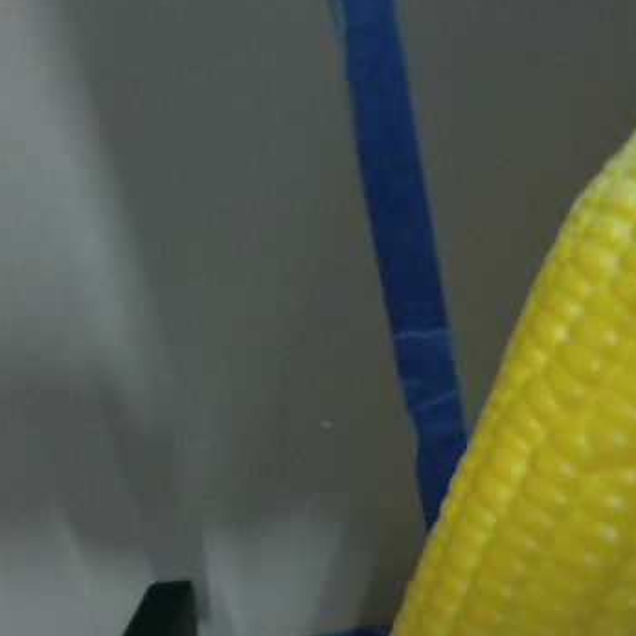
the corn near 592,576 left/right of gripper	Right
